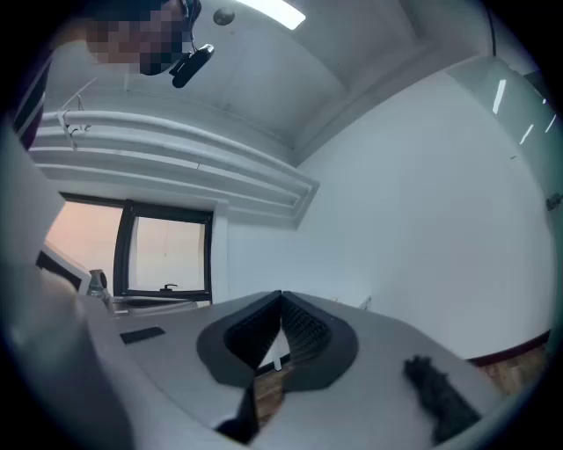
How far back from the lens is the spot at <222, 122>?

1533 millimeters

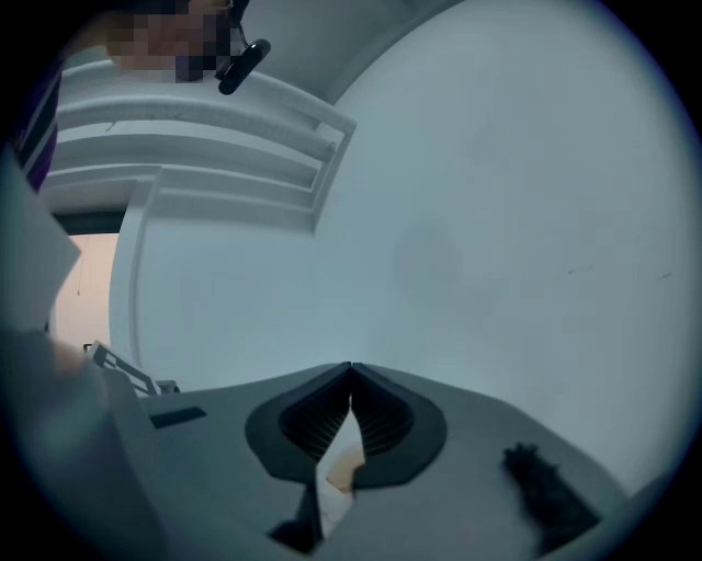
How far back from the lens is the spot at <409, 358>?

516 millimeters

